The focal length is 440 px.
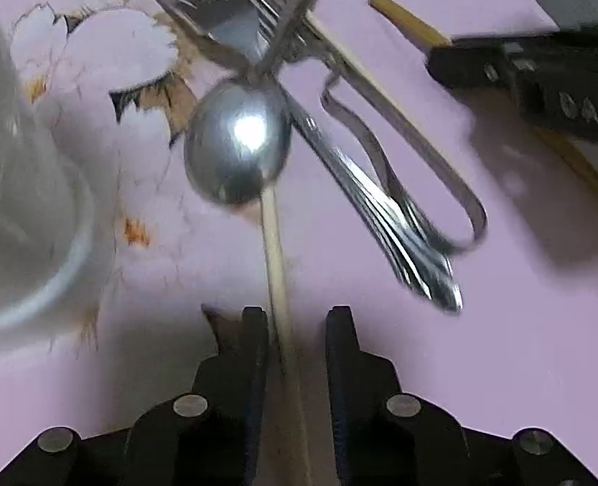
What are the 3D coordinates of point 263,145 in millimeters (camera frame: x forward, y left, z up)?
(139, 11, 31)

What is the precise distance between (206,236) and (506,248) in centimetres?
10.6

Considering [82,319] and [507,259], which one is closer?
[82,319]

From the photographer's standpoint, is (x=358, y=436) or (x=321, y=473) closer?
(x=358, y=436)

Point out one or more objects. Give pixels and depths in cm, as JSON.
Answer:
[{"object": "spoon", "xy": [239, 146], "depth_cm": 13.7}]

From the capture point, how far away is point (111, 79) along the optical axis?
144 mm

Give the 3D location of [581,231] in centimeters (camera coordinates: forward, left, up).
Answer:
(16.0, -12.1, 0.3)

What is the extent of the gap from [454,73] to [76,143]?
0.147m

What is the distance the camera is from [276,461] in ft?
0.370

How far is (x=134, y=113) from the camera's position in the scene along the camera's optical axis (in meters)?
0.141

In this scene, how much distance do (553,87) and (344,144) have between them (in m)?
0.075

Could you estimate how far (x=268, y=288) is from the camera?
0.131m

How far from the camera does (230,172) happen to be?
13.7 cm

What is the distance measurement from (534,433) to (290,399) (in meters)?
0.070

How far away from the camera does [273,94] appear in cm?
14.5

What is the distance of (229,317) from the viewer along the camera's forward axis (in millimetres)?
125

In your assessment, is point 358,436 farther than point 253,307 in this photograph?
No

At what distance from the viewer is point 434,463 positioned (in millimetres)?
64
